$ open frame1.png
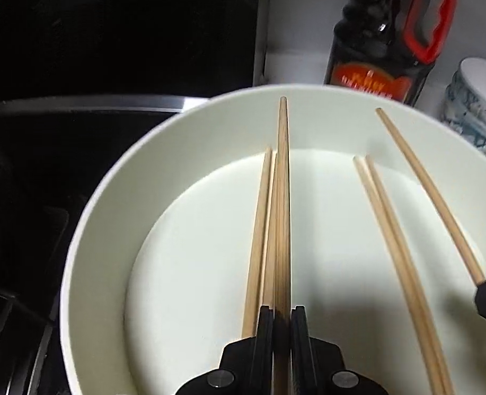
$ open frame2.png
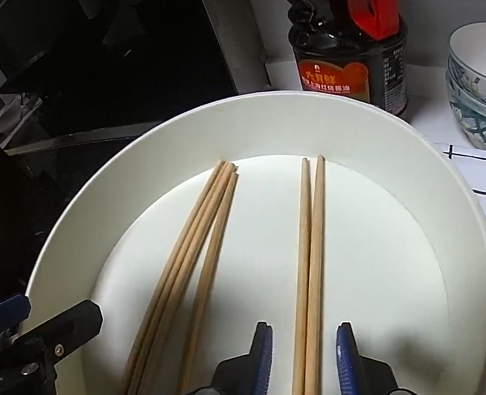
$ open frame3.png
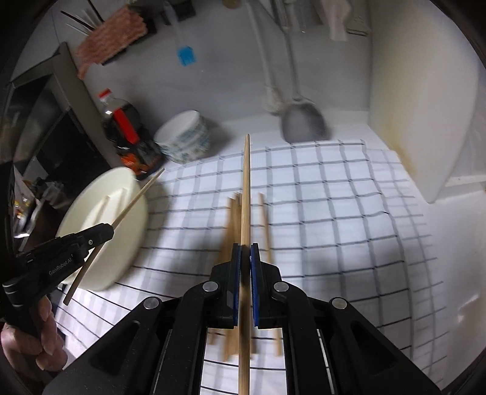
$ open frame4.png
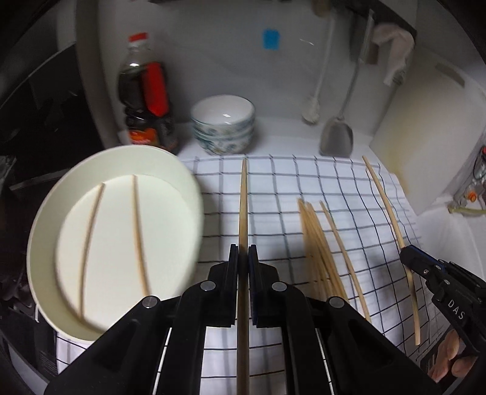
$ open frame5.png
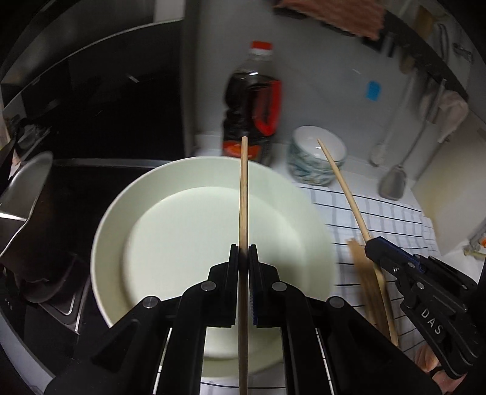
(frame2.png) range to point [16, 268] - 25.9 centimetres.
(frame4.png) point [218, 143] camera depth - 31.9 centimetres.
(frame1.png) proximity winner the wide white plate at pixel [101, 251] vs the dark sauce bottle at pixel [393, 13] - The wide white plate.
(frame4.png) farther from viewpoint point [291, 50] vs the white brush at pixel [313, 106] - The white brush at pixel [313, 106].
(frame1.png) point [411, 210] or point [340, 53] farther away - Point [340, 53].
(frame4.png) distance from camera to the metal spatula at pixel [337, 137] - 35.6 centimetres.
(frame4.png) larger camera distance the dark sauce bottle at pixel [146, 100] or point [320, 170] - Point [320, 170].
